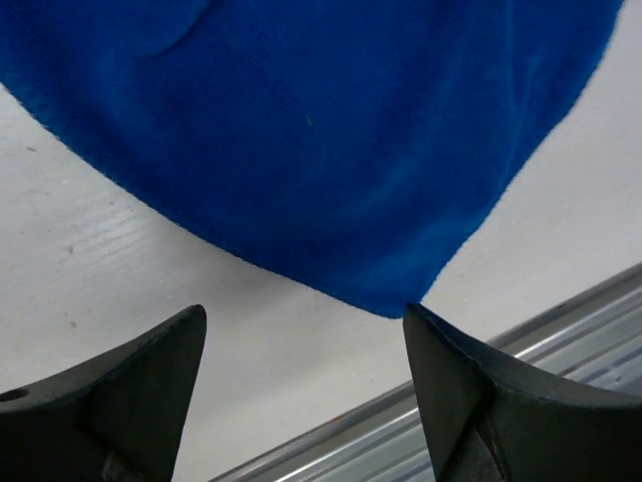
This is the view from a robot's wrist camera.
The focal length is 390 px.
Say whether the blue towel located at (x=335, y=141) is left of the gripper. No.
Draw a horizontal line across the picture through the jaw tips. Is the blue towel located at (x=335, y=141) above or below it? The blue towel located at (x=335, y=141) appears above the jaw tips in the picture.
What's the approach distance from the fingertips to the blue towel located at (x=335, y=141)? Estimated 0.057 meters.
